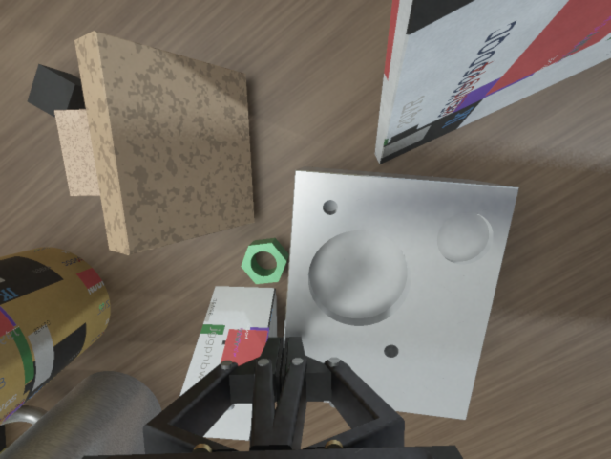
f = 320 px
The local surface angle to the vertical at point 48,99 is 90 degrees.
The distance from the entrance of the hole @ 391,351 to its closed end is 0.8 centimetres.
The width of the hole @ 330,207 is 0.7 centimetres.
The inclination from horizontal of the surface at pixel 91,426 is 90 degrees.
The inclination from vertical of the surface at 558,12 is 15 degrees.
